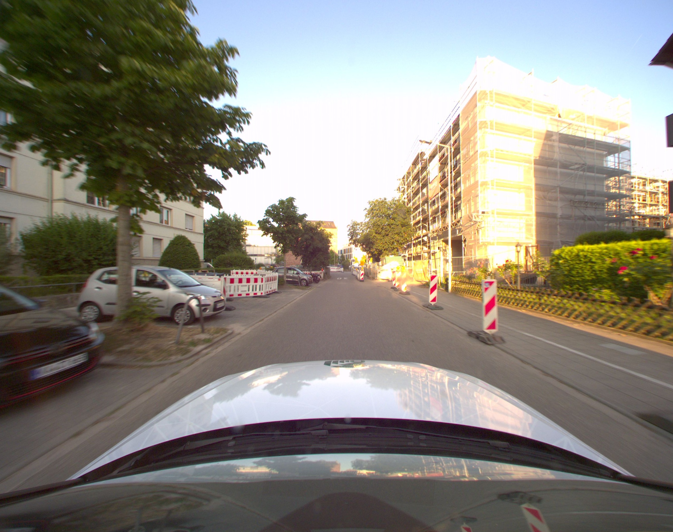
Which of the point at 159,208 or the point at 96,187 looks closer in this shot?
the point at 96,187

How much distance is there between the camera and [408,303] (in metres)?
10.7

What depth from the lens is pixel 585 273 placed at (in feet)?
31.0

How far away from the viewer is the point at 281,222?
18775mm

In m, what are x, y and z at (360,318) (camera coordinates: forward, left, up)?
(7.41, -0.58, -1.57)

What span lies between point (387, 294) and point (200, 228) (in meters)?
24.2

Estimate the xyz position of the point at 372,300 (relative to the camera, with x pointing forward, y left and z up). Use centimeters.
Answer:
(1173, -144, -164)

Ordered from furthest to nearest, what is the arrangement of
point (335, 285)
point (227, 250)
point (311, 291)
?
point (227, 250), point (335, 285), point (311, 291)

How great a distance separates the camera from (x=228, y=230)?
4206 centimetres

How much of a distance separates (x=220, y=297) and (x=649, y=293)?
458 inches

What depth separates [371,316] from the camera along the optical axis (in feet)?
25.6

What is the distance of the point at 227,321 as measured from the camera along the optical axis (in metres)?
7.18

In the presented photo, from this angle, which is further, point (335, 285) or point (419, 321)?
point (335, 285)

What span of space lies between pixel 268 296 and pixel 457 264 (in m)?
21.3

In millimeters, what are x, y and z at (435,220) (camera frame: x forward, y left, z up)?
(28500, -10706, 4857)

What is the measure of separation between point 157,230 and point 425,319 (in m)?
24.1

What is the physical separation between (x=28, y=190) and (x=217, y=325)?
15.8m

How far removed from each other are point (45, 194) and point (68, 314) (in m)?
16.7

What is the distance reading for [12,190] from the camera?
12.7 meters

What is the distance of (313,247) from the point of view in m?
32.8

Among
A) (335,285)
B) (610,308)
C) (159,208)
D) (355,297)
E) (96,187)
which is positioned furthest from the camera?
(335,285)

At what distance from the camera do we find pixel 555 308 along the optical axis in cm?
733

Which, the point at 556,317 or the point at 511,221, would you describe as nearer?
the point at 556,317
